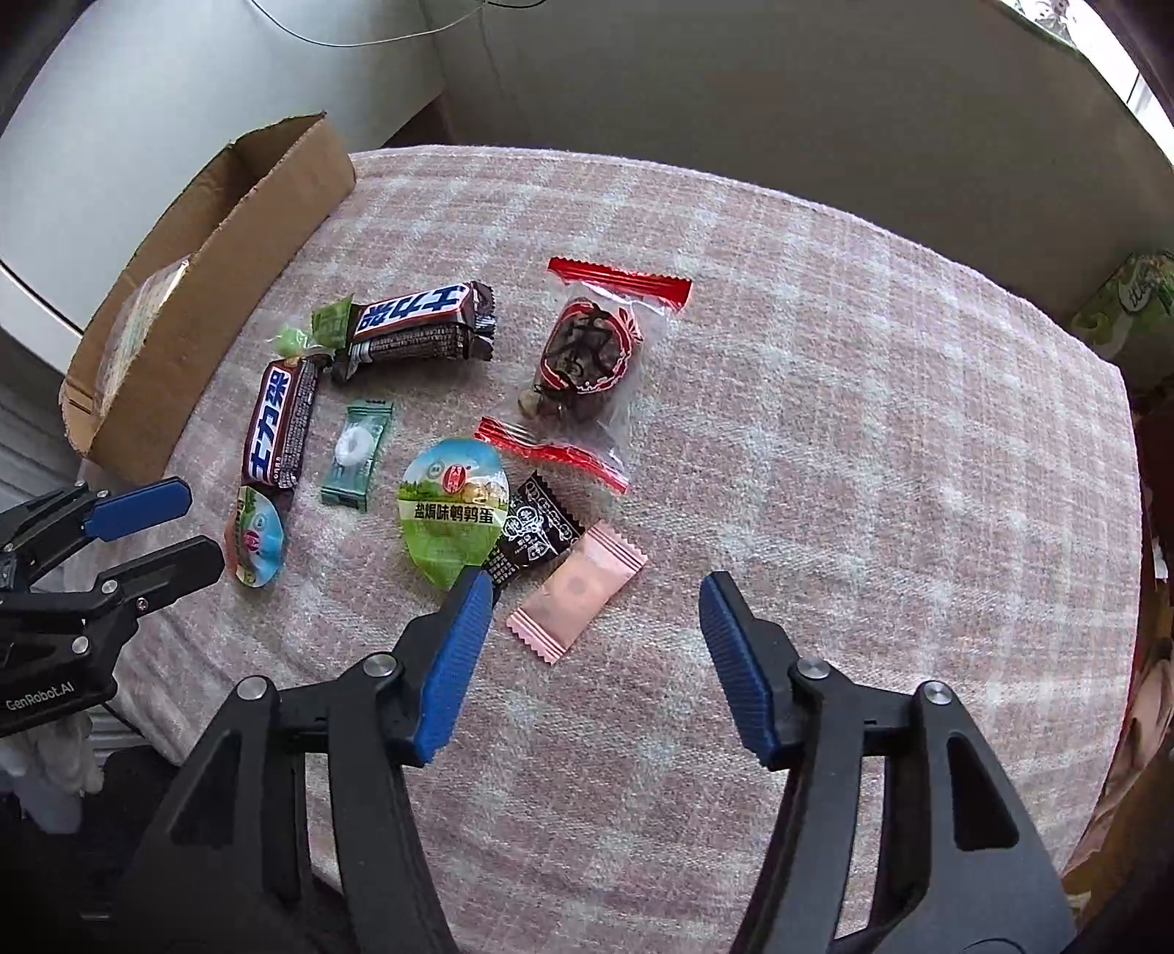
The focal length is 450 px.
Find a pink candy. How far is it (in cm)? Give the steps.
Location: (576, 591)
Endpoints: (527, 644), (624, 538)
Size in the image = √((624 - 527)² + (644 - 538)²) = 144 px
Actual size ≈ 5.0 cm
Distance from the camera = focal length × actual size / size in the image = 450 × 5.0 / 144 = 15.6 cm
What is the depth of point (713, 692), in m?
0.134
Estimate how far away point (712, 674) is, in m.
0.137
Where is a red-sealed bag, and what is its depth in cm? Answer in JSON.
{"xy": [587, 359], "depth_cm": 14.7}
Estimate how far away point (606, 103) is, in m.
0.485
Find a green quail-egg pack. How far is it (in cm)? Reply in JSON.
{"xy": [452, 519], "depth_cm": 14.4}
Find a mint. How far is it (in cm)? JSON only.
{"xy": [358, 453], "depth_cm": 17.0}
